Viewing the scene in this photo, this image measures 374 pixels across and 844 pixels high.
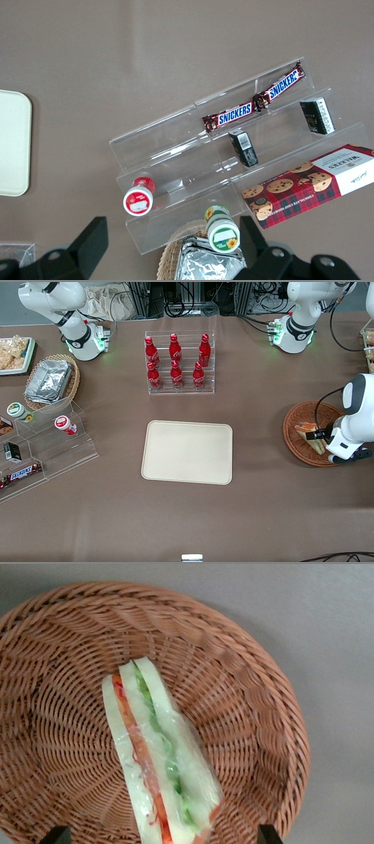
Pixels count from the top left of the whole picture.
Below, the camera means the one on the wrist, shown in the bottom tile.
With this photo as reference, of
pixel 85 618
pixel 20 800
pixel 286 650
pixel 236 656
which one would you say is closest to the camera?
pixel 236 656

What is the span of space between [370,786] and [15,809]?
0.35 meters

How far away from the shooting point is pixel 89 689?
0.29 meters

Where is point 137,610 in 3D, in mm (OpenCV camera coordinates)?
(-35, -66, 233)

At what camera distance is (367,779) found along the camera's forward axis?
1.002ft

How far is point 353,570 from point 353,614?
34 millimetres

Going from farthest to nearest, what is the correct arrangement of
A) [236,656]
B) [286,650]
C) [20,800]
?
[20,800]
[286,650]
[236,656]

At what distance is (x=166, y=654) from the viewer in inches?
10.78

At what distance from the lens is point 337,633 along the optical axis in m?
0.26

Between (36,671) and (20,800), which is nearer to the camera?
(36,671)

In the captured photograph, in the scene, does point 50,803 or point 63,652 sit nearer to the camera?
point 63,652

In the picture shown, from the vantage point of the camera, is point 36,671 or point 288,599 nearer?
point 288,599

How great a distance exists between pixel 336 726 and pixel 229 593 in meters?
0.15

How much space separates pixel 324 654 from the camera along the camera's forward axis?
10.62 inches

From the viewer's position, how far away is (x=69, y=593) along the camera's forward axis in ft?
0.74

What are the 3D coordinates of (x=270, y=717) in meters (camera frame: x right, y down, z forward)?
(0.067, 0.011, 0.253)

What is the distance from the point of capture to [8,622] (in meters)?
0.24

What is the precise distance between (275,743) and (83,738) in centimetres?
17.8

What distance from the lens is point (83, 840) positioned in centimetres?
33.6

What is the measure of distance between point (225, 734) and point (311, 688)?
87mm

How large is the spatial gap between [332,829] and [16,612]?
35.2 cm

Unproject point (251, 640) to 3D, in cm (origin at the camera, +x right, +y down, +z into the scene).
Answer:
(4.4, -4.3, 21.9)

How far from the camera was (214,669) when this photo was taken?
27.4 cm
